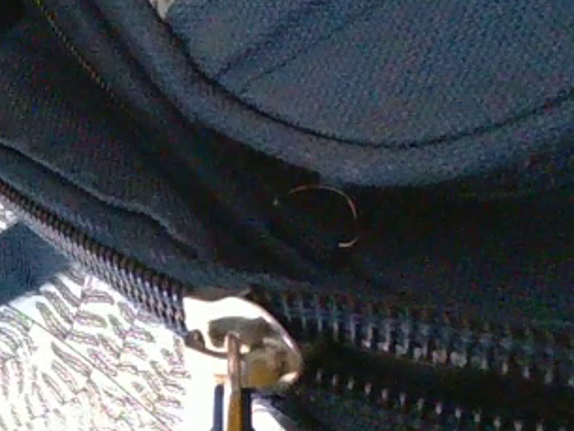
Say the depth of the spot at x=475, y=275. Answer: Approx. 10.3 centimetres
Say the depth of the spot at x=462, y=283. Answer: Approx. 10.3 centimetres
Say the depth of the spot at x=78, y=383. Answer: Approx. 18.2 centimetres
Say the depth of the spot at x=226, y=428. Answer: Approx. 7.8 centimetres
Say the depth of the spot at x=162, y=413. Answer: Approx. 17.0 centimetres
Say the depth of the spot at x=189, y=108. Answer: Approx. 10.6 centimetres
